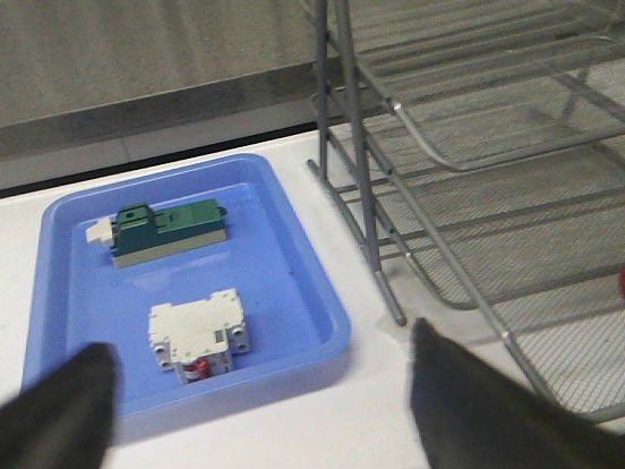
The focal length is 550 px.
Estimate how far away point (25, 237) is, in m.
0.647
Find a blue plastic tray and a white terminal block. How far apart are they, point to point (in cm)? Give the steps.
Blue plastic tray: at (87, 300), depth: about 54.4 cm
White terminal block: at (203, 331), depth: about 43.6 cm
Difference across the image: about 12.5 cm
Depth difference = 54.4 - 43.6 = 10.8 cm
Straight-line distance = sqrt(difference across the image^2 + depth difference^2) = sqrt(12.5^2 + 10.8^2) = 16.5 cm
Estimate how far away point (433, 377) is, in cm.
10.1
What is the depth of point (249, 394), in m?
0.428
